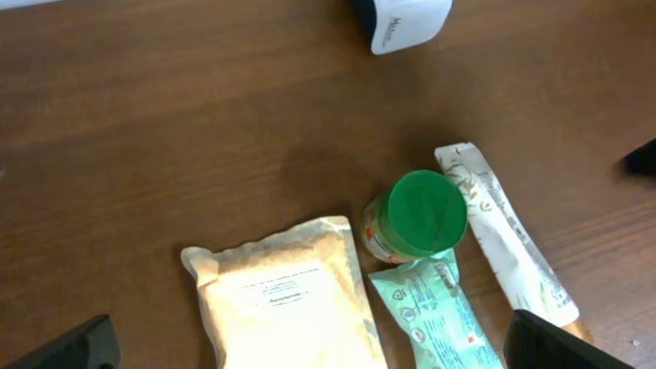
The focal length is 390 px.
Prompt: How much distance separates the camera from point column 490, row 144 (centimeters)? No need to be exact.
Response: It's 43 cm away.

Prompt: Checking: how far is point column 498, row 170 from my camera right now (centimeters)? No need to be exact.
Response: I'd estimate 42 cm.

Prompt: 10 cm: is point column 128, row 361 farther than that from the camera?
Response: yes

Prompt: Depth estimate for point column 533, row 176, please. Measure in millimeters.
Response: Looks like 430 mm.

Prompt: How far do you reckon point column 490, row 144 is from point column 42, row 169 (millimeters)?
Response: My estimate is 441 mm.

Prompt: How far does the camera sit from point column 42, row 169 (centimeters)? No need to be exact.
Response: It's roughly 34 cm from the lens.

